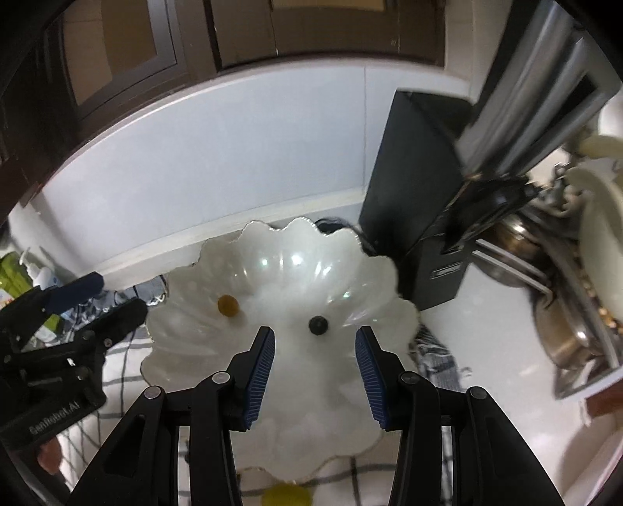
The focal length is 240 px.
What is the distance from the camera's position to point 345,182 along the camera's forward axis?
342mm

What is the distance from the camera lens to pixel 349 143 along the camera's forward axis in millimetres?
292

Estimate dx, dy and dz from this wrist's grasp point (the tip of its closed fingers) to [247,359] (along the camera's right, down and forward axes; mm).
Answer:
(-28, 0, -40)

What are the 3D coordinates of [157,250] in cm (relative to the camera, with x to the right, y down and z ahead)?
(-25.2, -2.8, 32.5)

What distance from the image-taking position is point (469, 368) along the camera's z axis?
22.2 centimetres

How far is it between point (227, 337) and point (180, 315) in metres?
0.064

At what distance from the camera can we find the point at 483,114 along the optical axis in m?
0.084

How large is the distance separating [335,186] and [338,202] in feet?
0.082

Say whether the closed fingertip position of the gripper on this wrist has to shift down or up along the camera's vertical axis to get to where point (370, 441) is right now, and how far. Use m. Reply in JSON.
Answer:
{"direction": "down", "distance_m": 0.093}

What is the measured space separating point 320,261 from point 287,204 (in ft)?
0.367

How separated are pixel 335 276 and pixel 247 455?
0.216m

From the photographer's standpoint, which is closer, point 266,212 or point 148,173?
point 148,173

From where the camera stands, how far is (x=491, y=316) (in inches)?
10.24

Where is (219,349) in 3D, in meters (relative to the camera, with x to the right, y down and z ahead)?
(-0.116, 0.098, 0.262)

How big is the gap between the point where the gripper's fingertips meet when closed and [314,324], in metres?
0.135

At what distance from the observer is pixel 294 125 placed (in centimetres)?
25.6

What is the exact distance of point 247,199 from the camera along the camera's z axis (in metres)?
0.323

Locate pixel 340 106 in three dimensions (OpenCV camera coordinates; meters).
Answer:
(0.031, -0.199, 0.247)

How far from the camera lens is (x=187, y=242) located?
0.330 m

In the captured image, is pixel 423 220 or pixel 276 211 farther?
pixel 276 211

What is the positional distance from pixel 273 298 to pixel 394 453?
0.232m

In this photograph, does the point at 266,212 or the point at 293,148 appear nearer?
the point at 293,148

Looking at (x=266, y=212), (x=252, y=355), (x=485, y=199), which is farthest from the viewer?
(x=266, y=212)

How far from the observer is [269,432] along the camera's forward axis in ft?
0.624

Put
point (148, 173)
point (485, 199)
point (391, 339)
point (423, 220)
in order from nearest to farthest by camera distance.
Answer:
point (485, 199) → point (423, 220) → point (391, 339) → point (148, 173)

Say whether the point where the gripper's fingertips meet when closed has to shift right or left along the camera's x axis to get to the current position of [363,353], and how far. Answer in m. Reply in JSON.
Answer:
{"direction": "right", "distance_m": 0.021}

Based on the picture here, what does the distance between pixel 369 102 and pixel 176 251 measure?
35.1 centimetres
